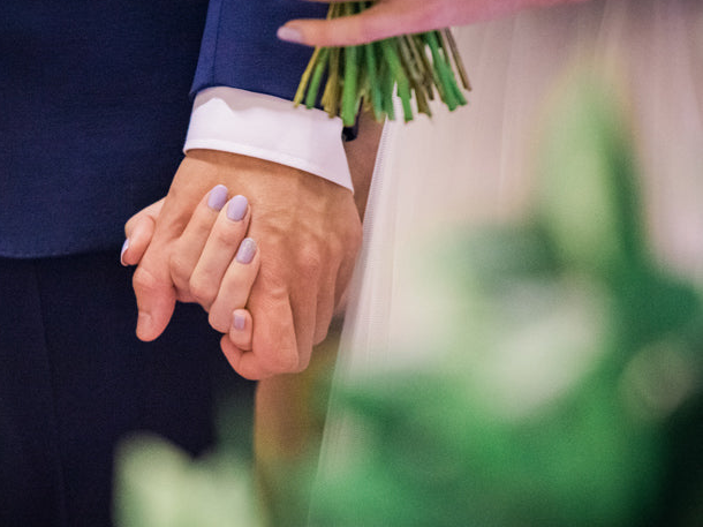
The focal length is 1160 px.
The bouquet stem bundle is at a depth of 56.7 cm.
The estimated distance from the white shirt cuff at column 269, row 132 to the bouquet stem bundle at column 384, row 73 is 6.6 cm.
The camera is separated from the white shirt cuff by 58.9 cm.
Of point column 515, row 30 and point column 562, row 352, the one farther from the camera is point column 515, row 30.
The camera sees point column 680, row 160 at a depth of 53.8 cm.
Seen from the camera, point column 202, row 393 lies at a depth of 77.4 cm.
